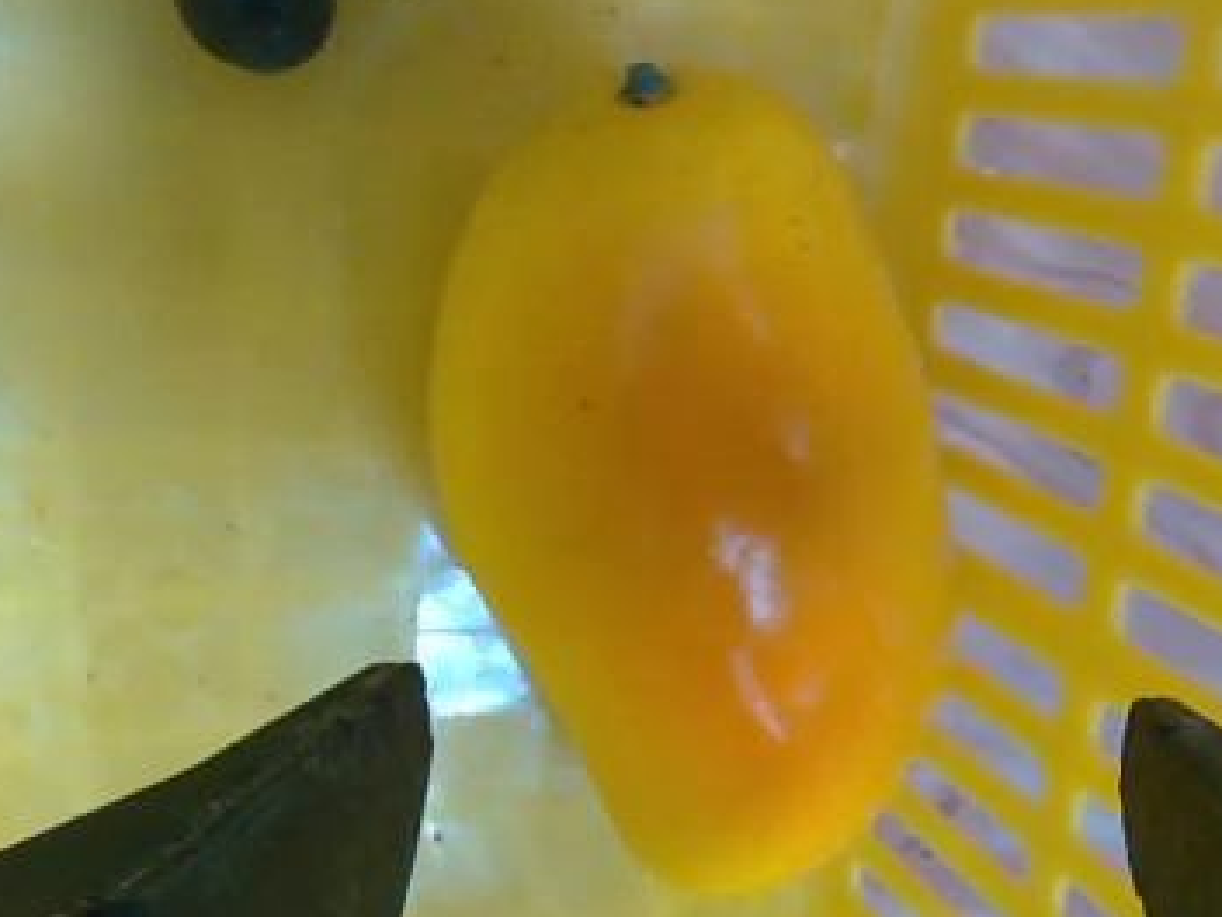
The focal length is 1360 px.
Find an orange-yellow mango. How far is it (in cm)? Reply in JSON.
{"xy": [668, 484], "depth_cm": 17.0}
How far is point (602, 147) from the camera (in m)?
0.17
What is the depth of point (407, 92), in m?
0.18
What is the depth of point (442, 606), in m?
0.21
